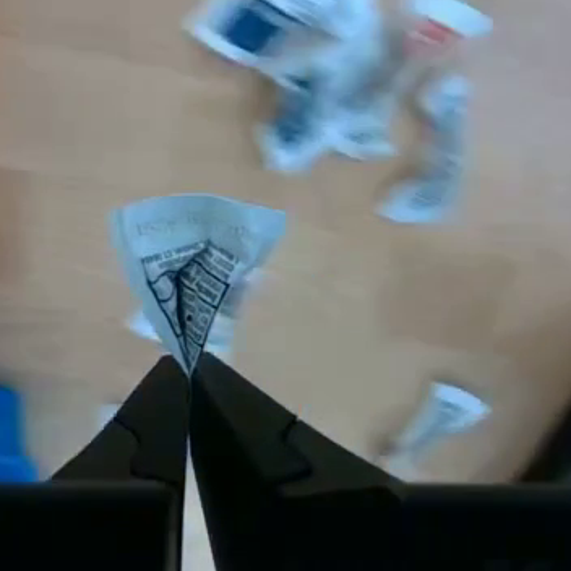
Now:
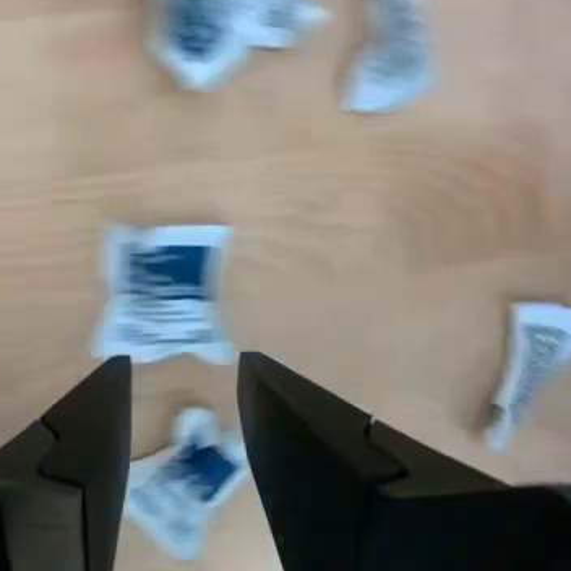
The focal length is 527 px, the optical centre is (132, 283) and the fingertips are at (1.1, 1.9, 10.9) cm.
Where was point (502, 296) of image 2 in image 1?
[431, 375]
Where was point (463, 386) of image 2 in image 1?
[379, 424]
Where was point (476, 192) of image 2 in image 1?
[450, 297]
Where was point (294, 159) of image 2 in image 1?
[327, 237]
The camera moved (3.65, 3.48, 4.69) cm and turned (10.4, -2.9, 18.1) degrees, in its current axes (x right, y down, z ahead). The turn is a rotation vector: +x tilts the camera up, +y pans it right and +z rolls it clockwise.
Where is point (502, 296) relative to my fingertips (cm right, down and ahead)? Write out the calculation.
Same point in image 1: (431, 375)
Lens distortion: small
Corrected for the turn = (431, 375) rotated by (-10.4, 2.9, -18.1) degrees = (508, 370)
Disparity in y = 370 - 296 = 74 px
Pixels from centre = 370 - 283 = 87 px
Depth = (focal length · move down - pixels from centre · move ahead) / disparity = (527 · 3.48 - 87 · 4.69) / 74 = (1833.96 - 408.03) / 74 = 1425.93 / 74 = 19.3 cm
Right of the camera = (x - centre x) · depth / focal length = (502 - 132) · 19.3 / 527 = 13.6 cm
Down from the camera = (y - centre y) · depth / focal length = (296 - 283) · 19.3 / 527 = 0.5 cm
From the fingertips = (right, down, depth) - fingertips = (13.6, 0.5, 19.3) - (1.1, 1.9, 10.9) = (12.5, -1.4, 8.4) cm
Between the fingers? no
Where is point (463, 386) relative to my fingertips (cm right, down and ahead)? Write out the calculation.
Same point in image 1: (379, 424)
Lens distortion: small
Corrected for the turn = (379, 424) rotated by (-10.4, 2.9, -18.1) degrees = (477, 439)
Disparity in y = 439 - 386 = 53 px
Pixels from centre = 439 - 283 = 156 px
Depth = (focal length · move down - pixels from centre · move ahead) / disparity = (527 · 3.48 - 156 · 4.69) / 53 = (1833.96 - 731.64) / 53 = 1102.32 / 53 = 20.8 cm
Right of the camera = (x - centre x) · depth / focal length = (463 - 132) · 20.8 / 527 = 13.1 cm
Down from the camera = (y - centre y) · depth / focal length = (386 - 283) · 20.8 / 527 = 4.1 cm
From the fingertips = (right, down, depth) - fingertips = (13.1, 4.1, 20.8) - (1.1, 1.9, 10.9) = (12.0, 2.2, 9.9) cm
Between the fingers? no
